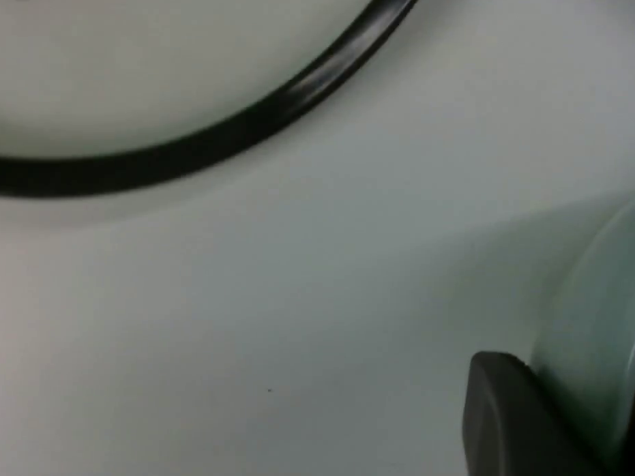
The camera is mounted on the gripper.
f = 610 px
What distance separates pixel (246, 282) from the camera?
=> 15.6 centimetres
Determine the distance from pixel (246, 282) to pixel (27, 35).
=> 7.6 centimetres
Distance between pixel (368, 68) and pixel (134, 243) please
=> 7.3 centimetres
In this picture, how far from the camera is pixel (134, 243)?
=> 15.1 centimetres
Camera distance of pixel (462, 99)?
=> 15.9 centimetres
what is distance between pixel (171, 16) and pixel (360, 86)
=> 4.8 centimetres
What's the distance from my viewpoint to pixel (368, 68)?
=> 15.5 centimetres
Give the depth of pixel (360, 86) relative to the camera.
=> 15.5 centimetres
